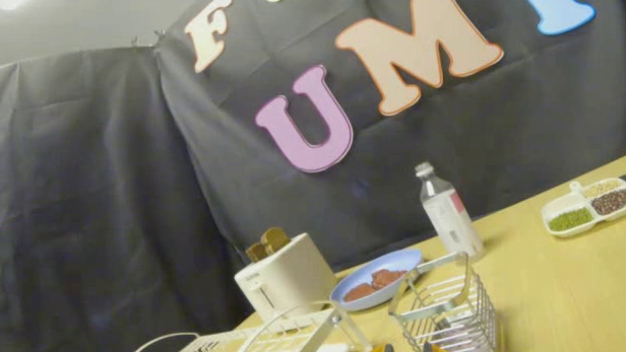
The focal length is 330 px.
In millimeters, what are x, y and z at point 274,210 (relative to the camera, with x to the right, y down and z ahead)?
(-137, 134, 1171)

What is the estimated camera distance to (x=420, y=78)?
0.809 m

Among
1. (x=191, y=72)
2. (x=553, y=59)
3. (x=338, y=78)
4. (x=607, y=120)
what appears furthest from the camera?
(x=191, y=72)

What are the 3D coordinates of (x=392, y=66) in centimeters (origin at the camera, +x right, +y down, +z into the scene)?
(19.4, -34.5, 84.1)

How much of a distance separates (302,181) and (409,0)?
0.706 metres

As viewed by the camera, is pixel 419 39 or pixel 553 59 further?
pixel 419 39

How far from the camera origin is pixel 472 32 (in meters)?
0.704

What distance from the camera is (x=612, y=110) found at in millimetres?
520

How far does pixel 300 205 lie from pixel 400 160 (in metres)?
0.392

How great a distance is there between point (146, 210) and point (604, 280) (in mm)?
1282

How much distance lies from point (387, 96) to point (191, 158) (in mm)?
870

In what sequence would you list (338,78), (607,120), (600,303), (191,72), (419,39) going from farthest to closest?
(191,72) > (338,78) > (419,39) > (607,120) > (600,303)

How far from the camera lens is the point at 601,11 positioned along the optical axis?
48.2cm

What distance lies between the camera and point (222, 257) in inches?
47.69

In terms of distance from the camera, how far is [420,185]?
881mm

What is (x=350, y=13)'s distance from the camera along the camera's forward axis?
870 millimetres

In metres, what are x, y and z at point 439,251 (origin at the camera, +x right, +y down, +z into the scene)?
(0.250, 0.172, 0.615)

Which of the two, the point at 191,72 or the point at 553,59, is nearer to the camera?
the point at 553,59

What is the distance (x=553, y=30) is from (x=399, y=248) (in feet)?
2.725

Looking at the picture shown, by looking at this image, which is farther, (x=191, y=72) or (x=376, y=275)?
(x=191, y=72)

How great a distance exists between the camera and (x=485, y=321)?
23.7cm

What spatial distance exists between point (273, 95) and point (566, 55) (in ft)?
2.802

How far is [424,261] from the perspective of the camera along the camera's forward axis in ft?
1.995
